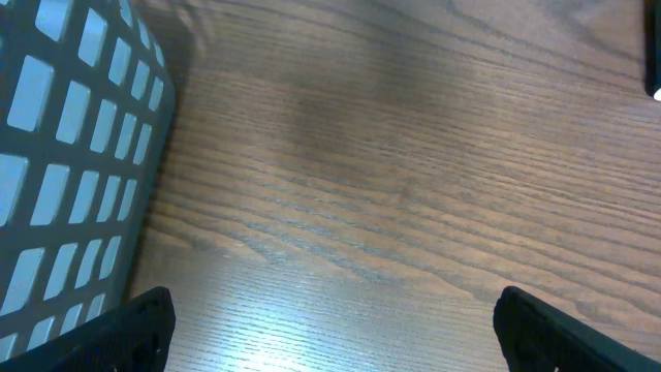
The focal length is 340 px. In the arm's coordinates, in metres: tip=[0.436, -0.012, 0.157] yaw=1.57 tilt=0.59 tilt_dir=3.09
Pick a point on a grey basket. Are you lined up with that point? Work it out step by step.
Grey basket: pixel (88, 91)
Going straight down, the gripper lands at: (324, 259)
Gap right in the image ≈ -0.109 m
Gap up in the image ≈ 0.082 m
Image right, in the arm's axes = (cos(yaw), sin(yaw)) = (cos(1.57), sin(1.57)) = (0.001, 1.000)
Image up, in the arm's axes = (-sin(yaw), cos(yaw)) = (-1.000, 0.001)
Move = gap right * image right + gap up * image up = -0.109 * (0.001, 1.000) + 0.082 * (-1.000, 0.001) = (-0.082, -0.109) m
New position = tip + move = (0.436, -0.012) + (-0.082, -0.109) = (0.354, -0.121) m
Distance to move = sqrt((-0.082)^2 + (-0.109)^2) = 0.136 m
Lined up (within 0.02 m)? 0.136 >= 0.02, so no
